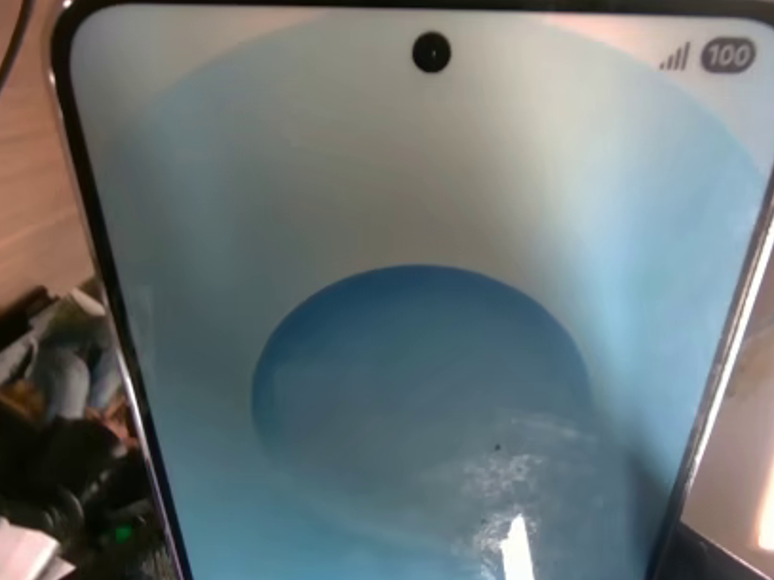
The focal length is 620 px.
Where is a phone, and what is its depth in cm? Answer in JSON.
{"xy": [434, 189], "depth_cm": 6.3}
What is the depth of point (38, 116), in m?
0.355
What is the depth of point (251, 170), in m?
0.062
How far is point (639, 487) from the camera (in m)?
0.079
